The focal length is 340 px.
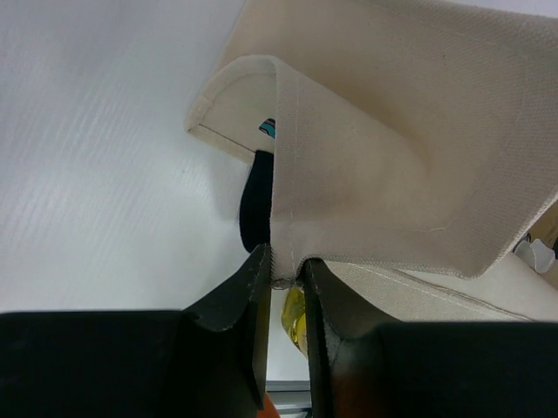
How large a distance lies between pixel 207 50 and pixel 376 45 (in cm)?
13.2

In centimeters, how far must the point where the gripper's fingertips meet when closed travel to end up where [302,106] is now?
6.6

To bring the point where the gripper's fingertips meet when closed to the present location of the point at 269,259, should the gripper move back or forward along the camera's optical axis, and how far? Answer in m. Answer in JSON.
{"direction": "back", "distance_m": 0.018}

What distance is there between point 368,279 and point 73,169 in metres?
0.216

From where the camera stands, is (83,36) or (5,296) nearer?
(83,36)

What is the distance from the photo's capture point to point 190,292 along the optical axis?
0.331 m

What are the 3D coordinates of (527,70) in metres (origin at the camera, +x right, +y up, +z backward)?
(0.102, 0.058, -0.141)

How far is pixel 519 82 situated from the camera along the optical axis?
144 mm

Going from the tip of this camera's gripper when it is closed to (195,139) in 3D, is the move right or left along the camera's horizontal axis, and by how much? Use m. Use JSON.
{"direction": "left", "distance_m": 0.072}

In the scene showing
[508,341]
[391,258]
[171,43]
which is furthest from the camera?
[171,43]

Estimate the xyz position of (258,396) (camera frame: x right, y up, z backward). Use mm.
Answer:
(-6, -46, -83)

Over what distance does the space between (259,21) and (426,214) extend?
0.187 m

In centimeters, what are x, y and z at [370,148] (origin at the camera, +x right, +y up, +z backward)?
(4.3, 3.0, -16.6)

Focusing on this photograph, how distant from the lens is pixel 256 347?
0.253 feet

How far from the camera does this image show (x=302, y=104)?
155 millimetres

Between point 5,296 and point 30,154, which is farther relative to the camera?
point 5,296

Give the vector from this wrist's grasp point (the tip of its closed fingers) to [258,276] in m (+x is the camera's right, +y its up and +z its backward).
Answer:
(-0.009, -0.002, 0.040)

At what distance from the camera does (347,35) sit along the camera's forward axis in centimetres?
19.6

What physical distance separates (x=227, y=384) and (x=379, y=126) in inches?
5.85

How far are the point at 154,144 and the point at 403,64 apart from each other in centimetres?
18.5

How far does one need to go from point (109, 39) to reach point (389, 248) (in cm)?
22.1

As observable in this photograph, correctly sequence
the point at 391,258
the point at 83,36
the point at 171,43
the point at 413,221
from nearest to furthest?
1. the point at 391,258
2. the point at 413,221
3. the point at 83,36
4. the point at 171,43

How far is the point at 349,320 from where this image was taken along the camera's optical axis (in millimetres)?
75

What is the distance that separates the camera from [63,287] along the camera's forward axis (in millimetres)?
273

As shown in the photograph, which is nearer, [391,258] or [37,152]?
[391,258]

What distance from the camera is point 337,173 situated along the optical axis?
0.513 feet

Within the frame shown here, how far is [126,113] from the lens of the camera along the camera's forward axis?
245 millimetres
